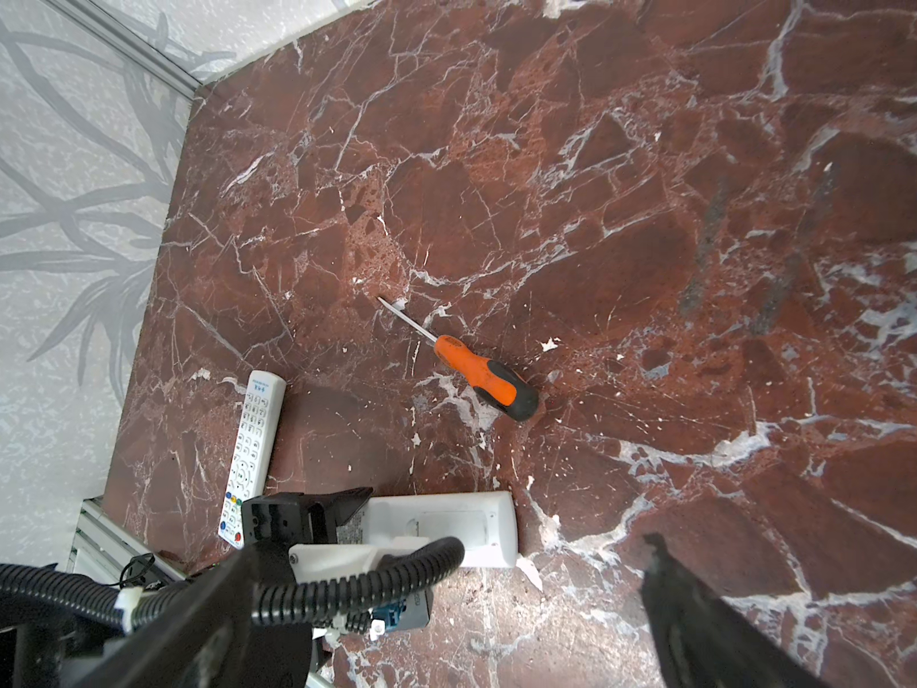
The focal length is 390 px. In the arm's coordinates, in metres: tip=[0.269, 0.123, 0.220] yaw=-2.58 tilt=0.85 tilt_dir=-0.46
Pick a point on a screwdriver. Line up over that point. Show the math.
Screwdriver: pixel (501, 388)
Going straight down, the gripper lands at: (594, 485)
Error right in the image ≈ -0.054 m
Error up in the image ≈ 0.064 m
Image right, in the arm's axes = (cos(yaw), sin(yaw)) = (cos(-2.58), sin(-2.58)) = (-0.846, -0.533)
Image up, in the arm's axes = (-sin(yaw), cos(yaw)) = (0.533, -0.846)
Move = error right * image right + error up * image up = -0.054 * (-0.846, -0.533) + 0.064 * (0.533, -0.846) = (0.080, -0.025) m
Goal = tip + move = (0.269, 0.123) + (0.080, -0.025) = (0.349, 0.098) m
Distance to move = sqrt(0.080^2 + (-0.025)^2) = 0.084 m
Lined up before the move (within 0.02 m)? 0.084 >= 0.02, so no
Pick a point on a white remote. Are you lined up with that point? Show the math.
White remote: pixel (264, 397)
Going straight down, the gripper lands at: (594, 485)
Error right in the image ≈ -0.339 m
Error up in the image ≈ 0.076 m
Image right, in the arm's axes = (cos(yaw), sin(yaw)) = (cos(-2.58), sin(-2.58)) = (-0.846, -0.533)
Image up, in the arm's axes = (-sin(yaw), cos(yaw)) = (0.533, -0.846)
Move = error right * image right + error up * image up = -0.339 * (-0.846, -0.533) + 0.076 * (0.533, -0.846) = (0.327, 0.116) m
Goal = tip + move = (0.269, 0.123) + (0.327, 0.116) = (0.596, 0.239) m
Distance to move = sqrt(0.327^2 + 0.116^2) = 0.347 m
Lined up (within 0.02 m)? 0.347 >= 0.02, so no
